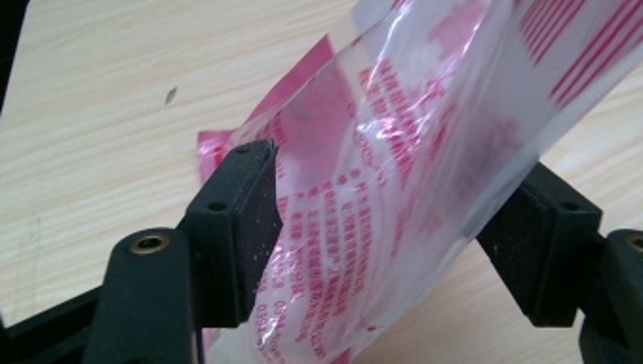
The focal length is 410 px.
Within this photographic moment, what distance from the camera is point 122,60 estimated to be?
0.31 m

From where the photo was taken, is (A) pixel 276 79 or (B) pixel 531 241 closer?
(B) pixel 531 241

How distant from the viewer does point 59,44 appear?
0.33 metres

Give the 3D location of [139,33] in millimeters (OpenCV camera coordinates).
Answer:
(-141, -116, 328)

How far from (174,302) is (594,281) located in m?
0.07

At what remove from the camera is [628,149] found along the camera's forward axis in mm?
200

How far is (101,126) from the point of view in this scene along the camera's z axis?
26.6 centimetres

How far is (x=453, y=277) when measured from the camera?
0.574 ft

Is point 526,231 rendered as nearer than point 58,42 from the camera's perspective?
Yes

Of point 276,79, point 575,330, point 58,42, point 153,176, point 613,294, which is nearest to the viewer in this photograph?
point 613,294

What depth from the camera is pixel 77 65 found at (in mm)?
311

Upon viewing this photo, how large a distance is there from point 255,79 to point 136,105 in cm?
7.9

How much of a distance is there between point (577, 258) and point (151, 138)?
0.24m

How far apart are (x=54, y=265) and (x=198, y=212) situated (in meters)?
0.17

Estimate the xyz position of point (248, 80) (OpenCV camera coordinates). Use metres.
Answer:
(-0.048, -0.066, 0.274)

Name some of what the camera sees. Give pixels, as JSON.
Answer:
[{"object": "pink-and-white printed plastic bag", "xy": [421, 161]}]

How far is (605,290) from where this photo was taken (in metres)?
0.07

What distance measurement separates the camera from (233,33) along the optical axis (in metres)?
0.31
